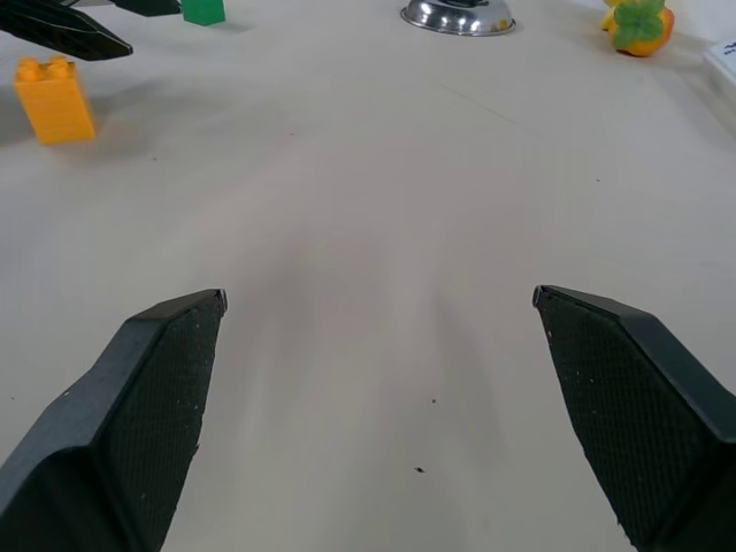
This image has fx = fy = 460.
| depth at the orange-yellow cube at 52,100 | 26 cm. |
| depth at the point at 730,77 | 40 cm. |
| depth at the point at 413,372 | 17 cm. |
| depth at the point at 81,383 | 6 cm. |
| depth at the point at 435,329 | 18 cm. |
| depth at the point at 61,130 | 27 cm. |
